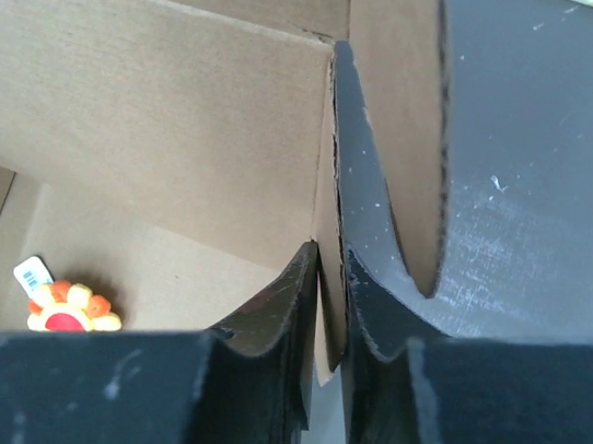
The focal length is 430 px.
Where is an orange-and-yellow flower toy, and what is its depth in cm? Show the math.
Position in the image: (60, 306)
Opposite edges: (28, 305), (109, 305)
Size in pixels = 109 − 28 = 81 px
Real size ≈ 6.0 cm
Depth = focal length × real size / size in pixels = 430 × 6.0 / 81 = 31.9 cm
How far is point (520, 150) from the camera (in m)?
0.284
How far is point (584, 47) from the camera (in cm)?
27.6
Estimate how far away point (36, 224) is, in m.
0.328
